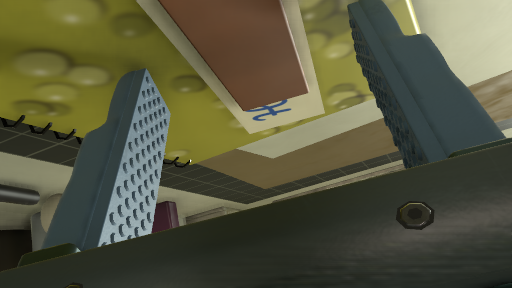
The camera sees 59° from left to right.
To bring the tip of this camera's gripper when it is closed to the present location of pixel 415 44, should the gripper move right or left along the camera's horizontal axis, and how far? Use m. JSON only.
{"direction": "right", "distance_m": 0.040}

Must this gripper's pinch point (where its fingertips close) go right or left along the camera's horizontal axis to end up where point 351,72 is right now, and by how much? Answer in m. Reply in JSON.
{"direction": "right", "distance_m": 0.042}

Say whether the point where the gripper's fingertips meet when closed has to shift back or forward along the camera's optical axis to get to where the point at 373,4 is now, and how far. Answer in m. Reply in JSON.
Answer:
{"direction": "back", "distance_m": 0.018}

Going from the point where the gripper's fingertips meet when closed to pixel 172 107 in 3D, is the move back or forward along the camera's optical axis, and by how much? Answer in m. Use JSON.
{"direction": "forward", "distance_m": 0.038}

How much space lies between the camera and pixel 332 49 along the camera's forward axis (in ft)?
0.557

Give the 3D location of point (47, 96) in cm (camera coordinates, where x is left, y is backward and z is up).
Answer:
(7.2, -15.8, 1.6)

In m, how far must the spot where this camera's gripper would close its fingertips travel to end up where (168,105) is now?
0.051

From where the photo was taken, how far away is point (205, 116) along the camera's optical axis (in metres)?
0.205

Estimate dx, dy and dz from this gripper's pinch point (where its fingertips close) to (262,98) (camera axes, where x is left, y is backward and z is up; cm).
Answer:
(-0.4, -3.8, -0.8)

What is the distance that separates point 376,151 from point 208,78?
0.297m

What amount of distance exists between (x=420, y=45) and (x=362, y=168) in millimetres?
402

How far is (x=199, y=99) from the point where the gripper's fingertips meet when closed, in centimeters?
4.4

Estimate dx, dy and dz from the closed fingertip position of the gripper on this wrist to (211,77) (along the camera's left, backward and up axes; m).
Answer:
(0.015, -0.017, -0.002)

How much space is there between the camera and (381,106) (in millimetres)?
121

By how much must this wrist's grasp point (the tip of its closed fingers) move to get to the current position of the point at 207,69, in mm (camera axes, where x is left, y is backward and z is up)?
(16, -11, -1)

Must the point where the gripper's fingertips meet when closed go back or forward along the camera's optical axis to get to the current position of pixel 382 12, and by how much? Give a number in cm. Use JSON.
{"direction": "back", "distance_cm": 2.3}

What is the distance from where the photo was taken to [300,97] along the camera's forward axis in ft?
0.669

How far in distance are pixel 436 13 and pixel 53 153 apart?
21.9 cm

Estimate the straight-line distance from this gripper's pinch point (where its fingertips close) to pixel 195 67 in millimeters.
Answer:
21

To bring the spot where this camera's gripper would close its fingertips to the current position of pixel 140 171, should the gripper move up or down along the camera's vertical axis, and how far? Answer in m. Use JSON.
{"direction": "down", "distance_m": 0.034}
